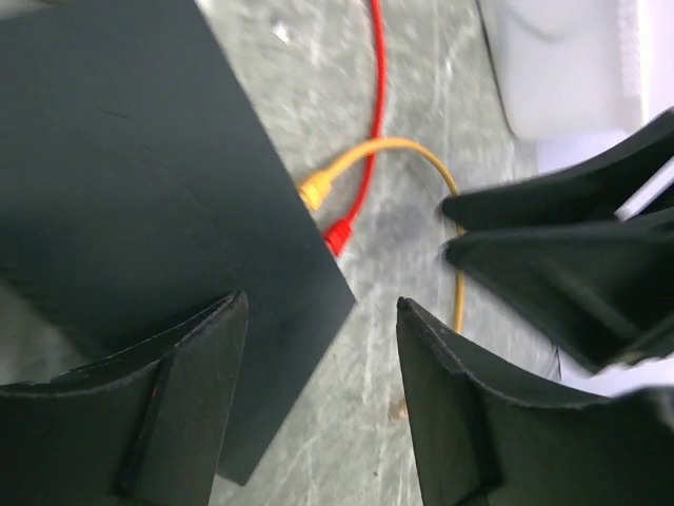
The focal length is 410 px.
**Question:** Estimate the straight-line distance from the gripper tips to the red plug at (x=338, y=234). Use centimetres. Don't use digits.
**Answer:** eight centimetres

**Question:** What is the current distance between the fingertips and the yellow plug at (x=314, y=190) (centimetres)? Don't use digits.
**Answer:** seven centimetres

